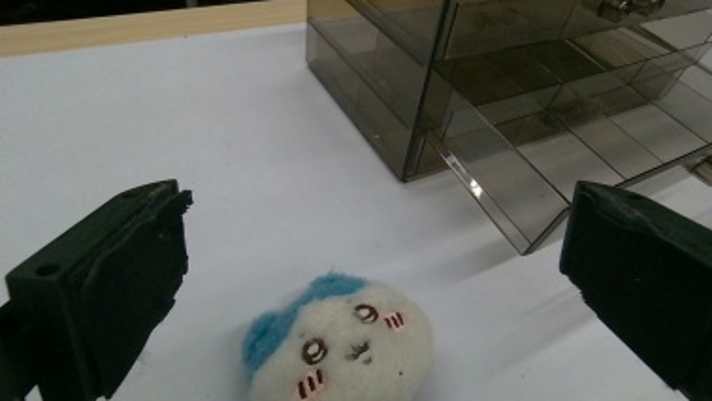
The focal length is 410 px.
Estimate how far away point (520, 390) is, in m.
0.15
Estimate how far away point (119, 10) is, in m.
1.36
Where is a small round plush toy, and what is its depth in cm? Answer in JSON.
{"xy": [336, 349], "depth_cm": 12.5}
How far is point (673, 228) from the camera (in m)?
0.07
